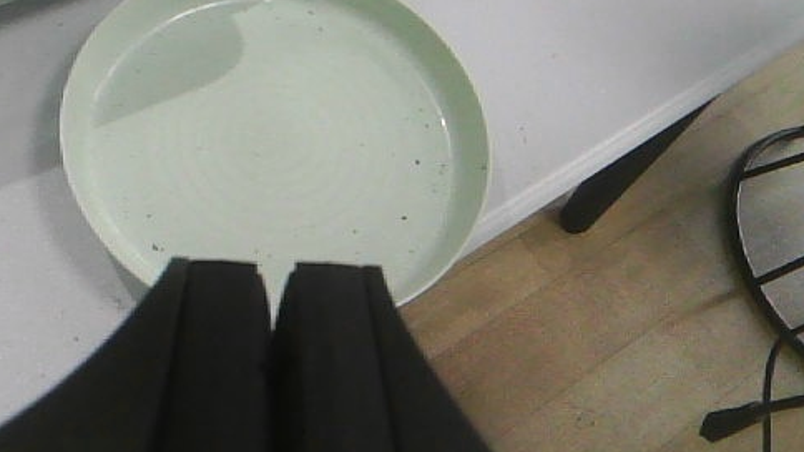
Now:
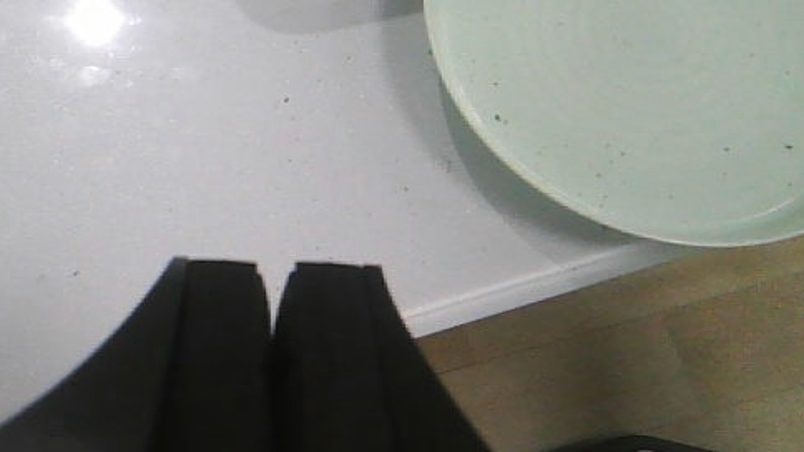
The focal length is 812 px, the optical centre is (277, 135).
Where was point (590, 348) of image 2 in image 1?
hidden
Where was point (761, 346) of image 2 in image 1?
[513, 373]
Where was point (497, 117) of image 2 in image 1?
[154, 246]
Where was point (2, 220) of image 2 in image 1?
out of view
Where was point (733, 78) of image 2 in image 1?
[350, 169]
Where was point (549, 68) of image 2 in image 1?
[195, 191]
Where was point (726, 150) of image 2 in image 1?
[355, 232]
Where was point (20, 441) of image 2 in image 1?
on the gripper
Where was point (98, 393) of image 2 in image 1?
on the gripper
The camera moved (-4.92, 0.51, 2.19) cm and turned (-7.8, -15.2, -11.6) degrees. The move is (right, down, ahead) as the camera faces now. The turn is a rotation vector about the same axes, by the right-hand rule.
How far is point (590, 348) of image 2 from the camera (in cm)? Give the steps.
In image 1: hidden, so can't triangulate
Estimated depth ≈ 103.0 cm
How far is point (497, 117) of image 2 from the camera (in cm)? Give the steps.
In image 1: (154, 246)
Lens distortion: small
Corrected for the turn = (154, 246) rotated by (7.8, 15.2, 11.6) degrees = (361, 130)
Disparity in x = 361 − 497 = -136 px
Pixels from centre = 361 − 277 = 84 px
Depth = (focal length × move right − pixels from centre × move ahead) ÷ disparity = (812 × (-4.92) − 84 × 2.19) ÷ (-136) = (-3995.04 − 183.96) ÷ (-136) = -4179 ÷ (-136) = 30.7 cm
